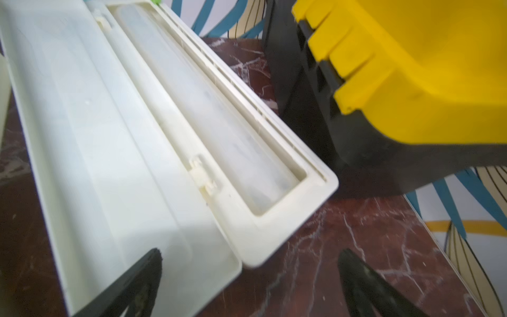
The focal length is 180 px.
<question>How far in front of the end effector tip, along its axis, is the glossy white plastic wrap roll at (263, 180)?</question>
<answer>5.5 centimetres.</answer>
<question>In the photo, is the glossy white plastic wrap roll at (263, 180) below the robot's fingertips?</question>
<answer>No.</answer>
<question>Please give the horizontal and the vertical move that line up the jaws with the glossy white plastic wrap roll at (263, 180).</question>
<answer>Right 1.0 centimetres; up 1.0 centimetres.</answer>
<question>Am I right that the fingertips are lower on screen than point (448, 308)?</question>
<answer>No.</answer>
